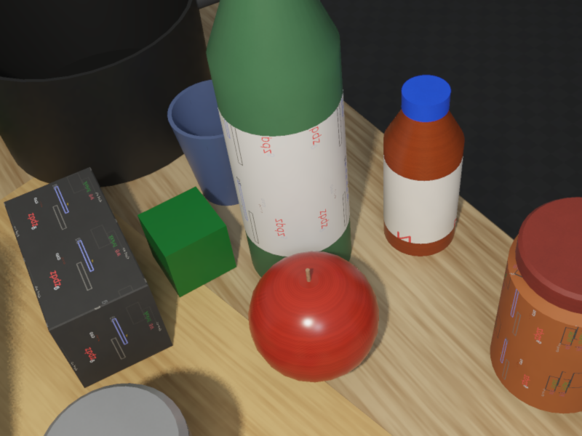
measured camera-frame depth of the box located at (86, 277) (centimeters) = 46.3
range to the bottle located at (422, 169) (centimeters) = 47.3
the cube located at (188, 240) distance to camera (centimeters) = 50.7
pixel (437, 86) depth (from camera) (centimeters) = 46.0
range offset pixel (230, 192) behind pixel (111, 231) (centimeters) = 9.1
